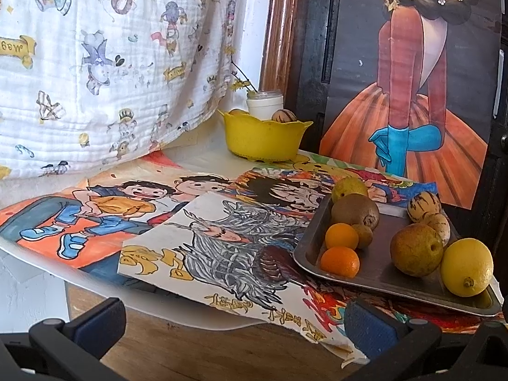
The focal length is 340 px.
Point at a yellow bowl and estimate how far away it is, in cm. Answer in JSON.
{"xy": [251, 138], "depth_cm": 70.4}
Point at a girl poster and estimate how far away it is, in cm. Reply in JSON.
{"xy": [413, 83], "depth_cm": 93.1}
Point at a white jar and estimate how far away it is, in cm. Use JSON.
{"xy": [264, 104], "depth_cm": 70.0}
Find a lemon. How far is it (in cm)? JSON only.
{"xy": [467, 269], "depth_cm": 24.7}
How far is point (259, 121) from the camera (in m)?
0.68
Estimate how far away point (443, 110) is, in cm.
92.9
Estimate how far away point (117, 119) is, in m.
0.39
